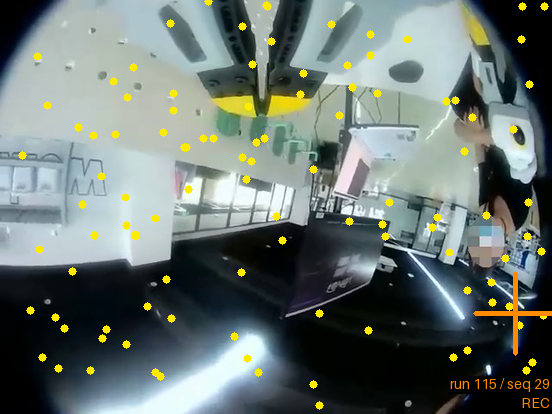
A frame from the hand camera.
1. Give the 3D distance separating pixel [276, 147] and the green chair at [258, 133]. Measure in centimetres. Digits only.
5
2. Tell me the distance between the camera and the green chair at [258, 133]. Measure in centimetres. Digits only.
19
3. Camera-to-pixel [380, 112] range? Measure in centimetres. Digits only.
177
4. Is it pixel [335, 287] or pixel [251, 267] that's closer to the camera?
pixel [335, 287]
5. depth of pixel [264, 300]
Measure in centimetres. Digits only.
239
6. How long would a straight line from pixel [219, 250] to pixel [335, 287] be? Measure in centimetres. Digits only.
323
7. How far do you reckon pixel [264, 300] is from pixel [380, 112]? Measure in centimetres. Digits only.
304
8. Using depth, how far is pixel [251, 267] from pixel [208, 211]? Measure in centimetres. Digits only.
165
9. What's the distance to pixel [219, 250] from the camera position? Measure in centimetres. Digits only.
353
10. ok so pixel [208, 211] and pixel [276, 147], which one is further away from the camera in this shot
pixel [208, 211]
